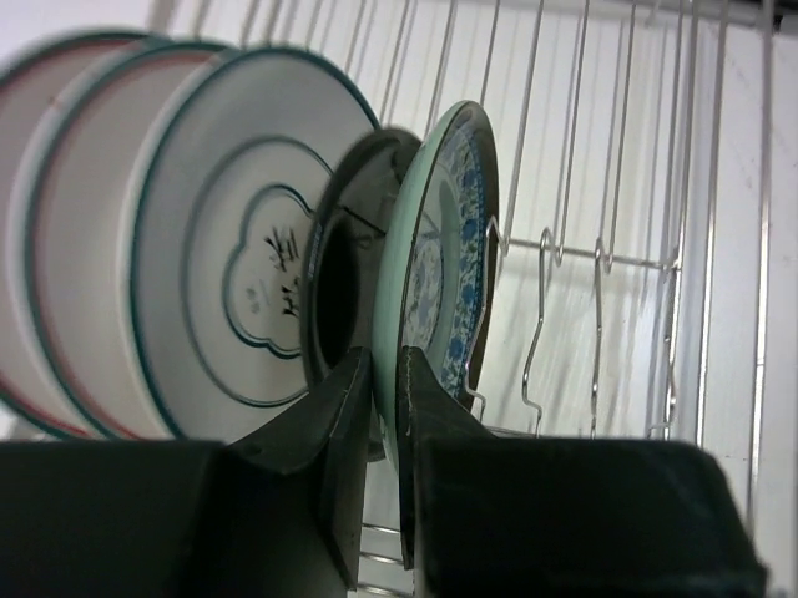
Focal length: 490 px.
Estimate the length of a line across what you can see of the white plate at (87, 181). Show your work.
Real span: about 12.2 cm
Edges: (85, 410), (137, 55)
Span in pixels = sqrt((137 - 85)^2 + (410 - 55)^2) = 359 px
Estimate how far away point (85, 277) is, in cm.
14.6
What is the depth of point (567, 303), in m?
0.302
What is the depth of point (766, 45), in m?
0.337
